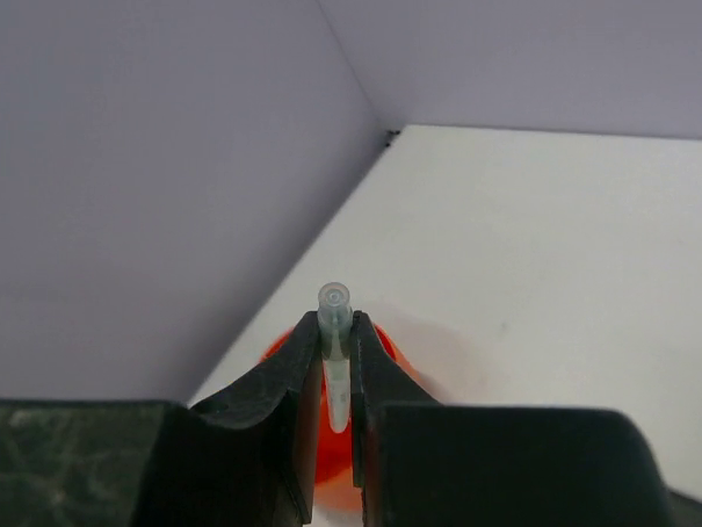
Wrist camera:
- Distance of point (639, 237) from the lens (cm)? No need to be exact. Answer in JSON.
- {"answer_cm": 41}
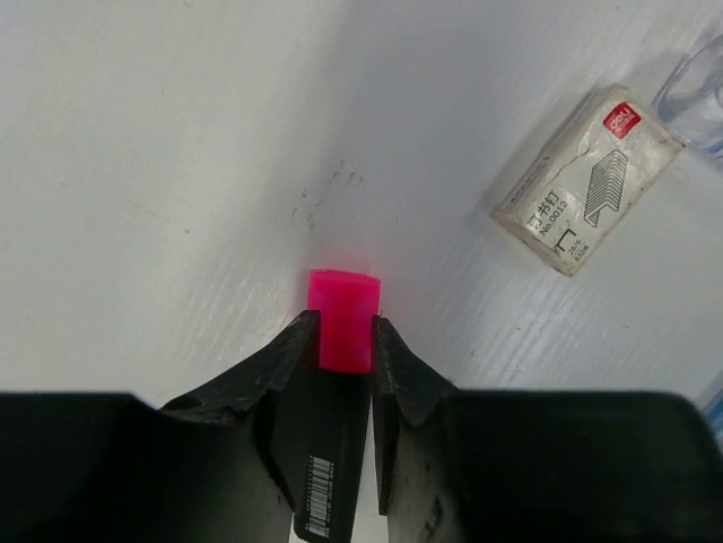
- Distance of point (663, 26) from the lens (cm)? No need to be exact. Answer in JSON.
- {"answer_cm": 14}
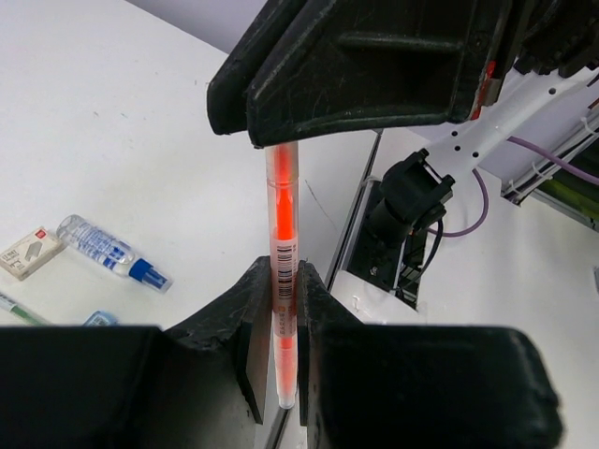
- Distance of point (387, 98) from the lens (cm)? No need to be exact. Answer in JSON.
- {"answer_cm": 12}
